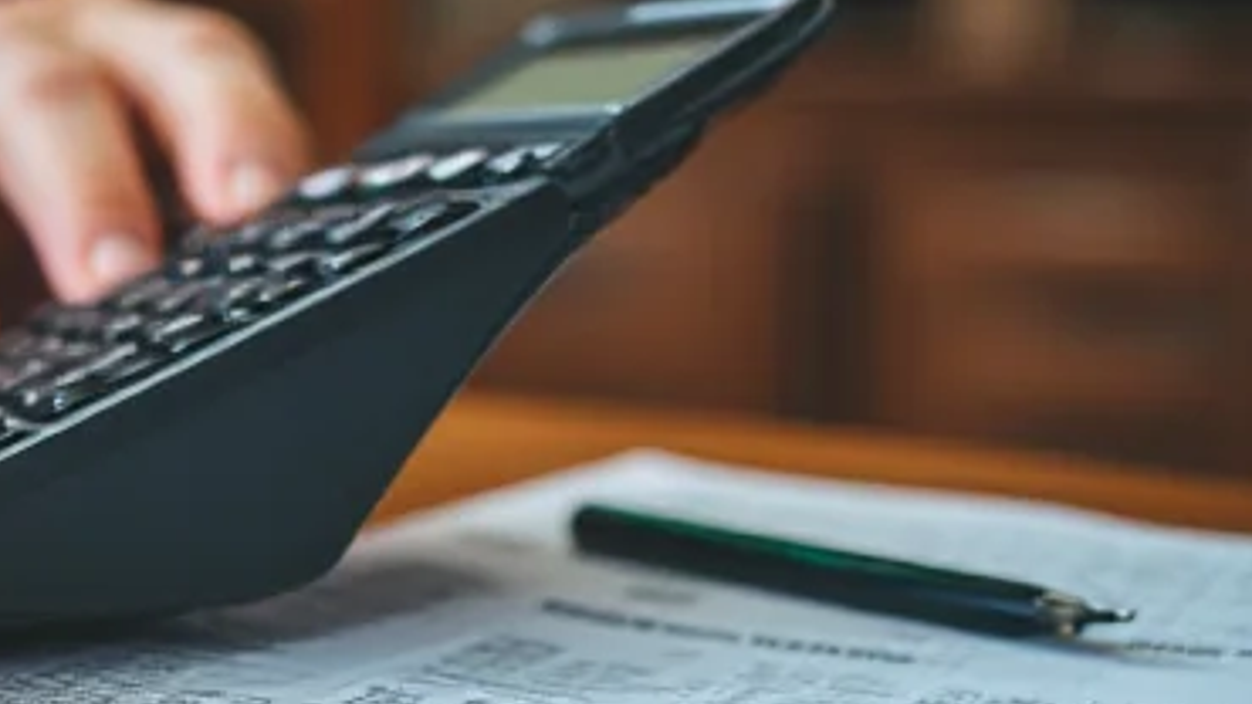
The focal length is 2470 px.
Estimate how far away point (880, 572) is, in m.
0.439
